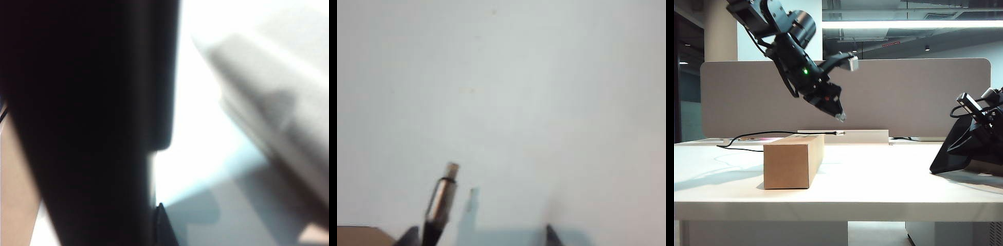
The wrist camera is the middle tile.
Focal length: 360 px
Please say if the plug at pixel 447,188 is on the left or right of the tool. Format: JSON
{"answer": "left"}
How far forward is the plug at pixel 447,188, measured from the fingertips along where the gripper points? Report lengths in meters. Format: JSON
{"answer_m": 0.047}
